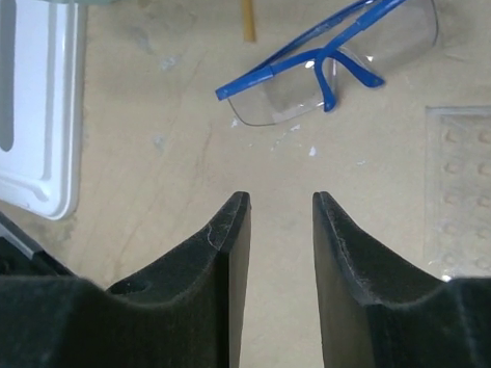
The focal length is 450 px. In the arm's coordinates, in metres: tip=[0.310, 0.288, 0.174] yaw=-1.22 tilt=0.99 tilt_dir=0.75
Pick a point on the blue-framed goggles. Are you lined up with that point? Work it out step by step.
Blue-framed goggles: pixel (335, 54)
Spot straight below the gripper: (411, 173)
Gap right in the image ≈ -0.041 m
Gap up in the image ≈ 0.076 m
Image right, in the arm's axes = (cos(yaw), sin(yaw)) = (cos(-1.22), sin(-1.22)) = (0.344, -0.939)
Image up, in the arm's axes = (-sin(yaw), cos(yaw)) = (0.939, 0.344)
Move = gap right * image right + gap up * image up = -0.041 * (0.344, -0.939) + 0.076 * (0.939, 0.344) = (0.057, 0.065) m
New position = tip + move = (0.310, 0.288) + (0.057, 0.065) = (0.367, 0.353) m
Length of the move = sqrt(0.057^2 + 0.065^2) = 0.086 m
Lined up (within 0.02 m)? 0.086 >= 0.02, so no
